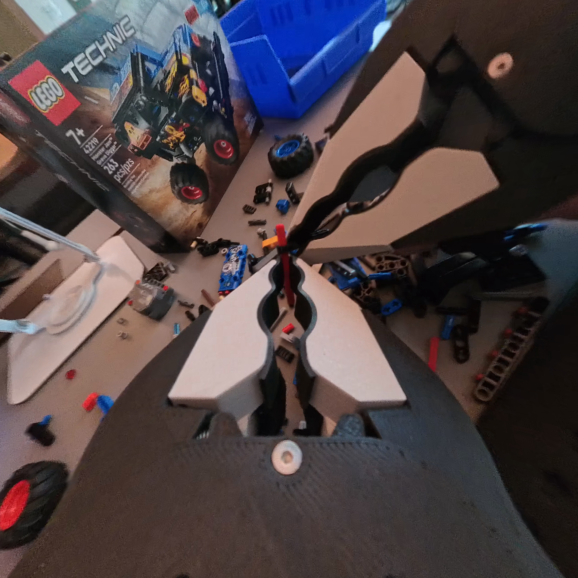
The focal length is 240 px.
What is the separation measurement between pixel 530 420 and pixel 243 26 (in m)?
0.727

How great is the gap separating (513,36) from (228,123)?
1.119 feet

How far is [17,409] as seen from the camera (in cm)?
29.5

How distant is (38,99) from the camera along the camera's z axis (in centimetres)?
17.8

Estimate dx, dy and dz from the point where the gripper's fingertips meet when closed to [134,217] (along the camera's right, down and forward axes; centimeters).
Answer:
(-17.1, -6.4, 11.7)

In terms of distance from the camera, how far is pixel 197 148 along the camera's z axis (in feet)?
0.978

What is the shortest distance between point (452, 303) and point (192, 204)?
29.3 cm

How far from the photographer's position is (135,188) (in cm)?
24.4

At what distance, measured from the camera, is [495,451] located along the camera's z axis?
0.361ft

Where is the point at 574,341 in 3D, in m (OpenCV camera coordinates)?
(0.138, 0.026, 0.117)

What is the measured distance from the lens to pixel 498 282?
6.14 inches

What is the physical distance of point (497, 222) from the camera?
83 mm

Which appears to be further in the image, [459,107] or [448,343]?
[448,343]

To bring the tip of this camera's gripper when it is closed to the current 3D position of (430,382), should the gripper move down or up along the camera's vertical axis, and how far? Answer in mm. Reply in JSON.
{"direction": "down", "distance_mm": 42}

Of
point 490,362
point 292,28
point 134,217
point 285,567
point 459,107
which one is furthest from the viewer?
point 292,28

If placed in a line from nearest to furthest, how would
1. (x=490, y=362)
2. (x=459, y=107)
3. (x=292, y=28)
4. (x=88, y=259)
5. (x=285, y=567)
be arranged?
1. (x=285, y=567)
2. (x=459, y=107)
3. (x=490, y=362)
4. (x=88, y=259)
5. (x=292, y=28)

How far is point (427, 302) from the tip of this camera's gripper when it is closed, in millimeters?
103

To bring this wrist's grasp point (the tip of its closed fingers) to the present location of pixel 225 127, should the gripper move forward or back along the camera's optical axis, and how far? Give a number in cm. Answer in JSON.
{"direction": "forward", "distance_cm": 18.1}

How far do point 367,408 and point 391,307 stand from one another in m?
0.125

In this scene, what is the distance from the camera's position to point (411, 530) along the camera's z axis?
0.040m

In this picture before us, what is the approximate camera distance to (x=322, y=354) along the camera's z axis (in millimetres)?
76

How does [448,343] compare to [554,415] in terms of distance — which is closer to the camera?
[554,415]

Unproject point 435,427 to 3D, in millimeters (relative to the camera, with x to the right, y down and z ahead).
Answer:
(35, 33, 58)

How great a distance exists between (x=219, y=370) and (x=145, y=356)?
22.8cm

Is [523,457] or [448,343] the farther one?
[448,343]

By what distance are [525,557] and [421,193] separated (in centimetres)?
10.0

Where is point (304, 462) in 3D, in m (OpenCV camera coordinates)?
(0.003, 0.035, 0.049)
